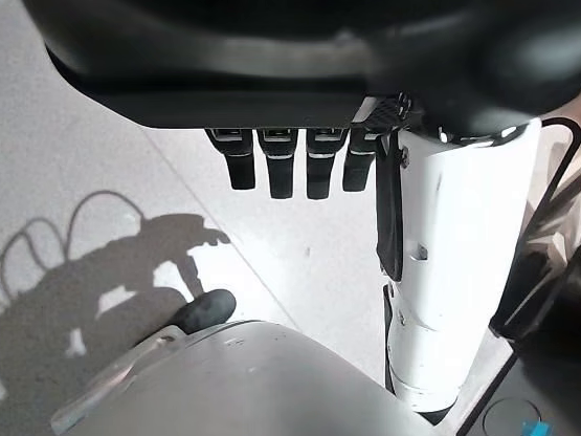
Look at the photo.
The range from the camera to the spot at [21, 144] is 50.1 centimetres.
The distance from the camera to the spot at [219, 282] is 57.7 centimetres.
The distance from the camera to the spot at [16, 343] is 49.1 centimetres.
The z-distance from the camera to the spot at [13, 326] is 49.0 centimetres.
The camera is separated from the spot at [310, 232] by 63.0 centimetres.
